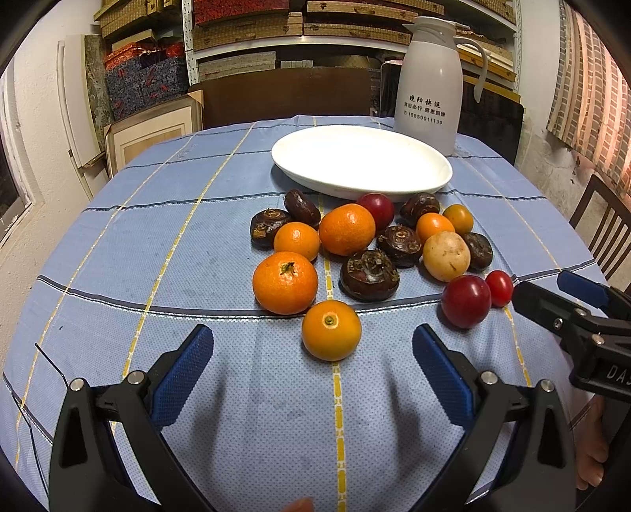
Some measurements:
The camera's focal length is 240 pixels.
Question: Does the small orange seen at (331, 326) or the white thermos jug sit farther from the camera? Answer in a sentence.
Answer: I'd go with the white thermos jug.

Question: Camera-to-white plate range? Answer in a sentence.
Answer: It's about 13.4 inches away.

Question: More than 0.6 inches wide: is that true of the small orange seen at (331, 326)? Yes or no?
Answer: yes

